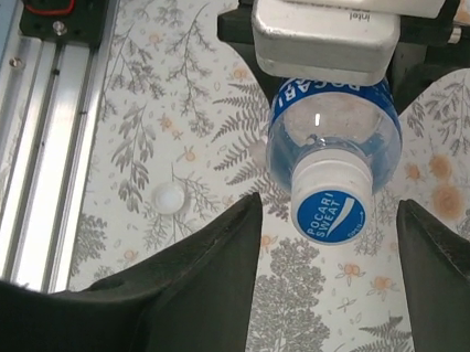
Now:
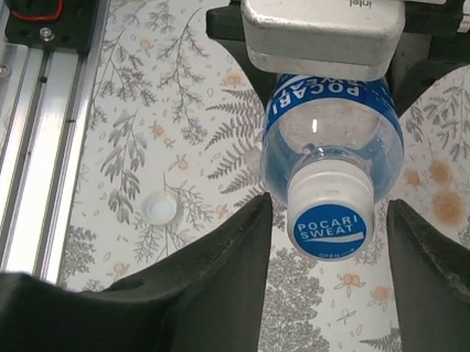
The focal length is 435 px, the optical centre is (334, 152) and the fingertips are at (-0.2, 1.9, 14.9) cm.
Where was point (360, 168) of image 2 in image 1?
[360, 158]
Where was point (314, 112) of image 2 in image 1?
[317, 105]
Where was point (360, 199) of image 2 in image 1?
[360, 187]
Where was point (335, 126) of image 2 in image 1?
[337, 119]
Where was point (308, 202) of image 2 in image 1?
[310, 188]
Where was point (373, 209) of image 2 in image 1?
[373, 198]
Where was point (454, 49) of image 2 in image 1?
[448, 54]
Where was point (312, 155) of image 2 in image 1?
[315, 145]
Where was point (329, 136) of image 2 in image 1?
[331, 128]
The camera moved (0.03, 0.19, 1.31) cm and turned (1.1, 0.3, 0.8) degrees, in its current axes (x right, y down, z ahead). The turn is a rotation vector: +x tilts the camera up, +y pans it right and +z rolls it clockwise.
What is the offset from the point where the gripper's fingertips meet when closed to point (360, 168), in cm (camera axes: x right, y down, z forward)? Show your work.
Same point in image 1: (360, 158)
Lens distortion: small
Without the rotation = (360, 158) rotated by (-1.1, -0.3, -0.8) degrees = (358, 166)
Parallax in x = 358 - 360 = -2 px, too small to triangulate
Depth by eye: about 15.5 cm
Right of the camera = (x - centre x) * depth / focal length = (360 - 334) * 15.5 / 435 = 0.9 cm
Down from the camera = (y - centre y) * depth / focal length = (168 - 152) * 15.5 / 435 = 0.6 cm
Offset = (right, down, depth) - fingertips = (0.9, 0.6, 15.5) - (-0.2, 1.9, 14.9) = (1.1, -1.3, 0.6) cm
Between the fingers? maybe
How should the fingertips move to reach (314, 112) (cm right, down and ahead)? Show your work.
Same point in image 1: (317, 105)
Lens distortion: small
Without the rotation = (317, 105) rotated by (-1.1, -0.3, -0.8) degrees = (314, 114)
Parallax in y = 114 - 112 = 2 px, too small to triangulate
Depth by eye: about 16.7 cm
Right of the camera = (x - centre x) * depth / focal length = (314 - 334) * 16.7 / 435 = -0.8 cm
Down from the camera = (y - centre y) * depth / focal length = (112 - 152) * 16.7 / 435 = -1.5 cm
Offset = (right, down, depth) - fingertips = (-0.8, -1.5, 16.7) - (-0.2, 1.9, 14.9) = (-0.6, -3.4, 1.8) cm
Between the fingers? no
